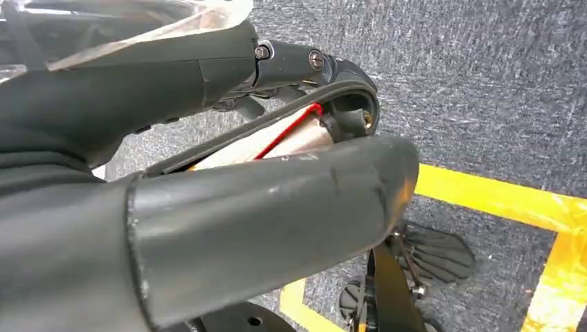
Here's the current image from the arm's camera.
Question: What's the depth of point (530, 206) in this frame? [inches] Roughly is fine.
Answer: It's 19 inches away.

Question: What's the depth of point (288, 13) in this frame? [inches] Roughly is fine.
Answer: It's 29 inches away.

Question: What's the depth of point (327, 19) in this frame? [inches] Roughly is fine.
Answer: It's 26 inches away.

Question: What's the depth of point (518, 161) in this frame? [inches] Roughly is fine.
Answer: It's 19 inches away.

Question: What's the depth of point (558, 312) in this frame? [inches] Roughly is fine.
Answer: It's 18 inches away.

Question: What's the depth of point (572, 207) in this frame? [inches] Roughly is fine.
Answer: It's 17 inches away.

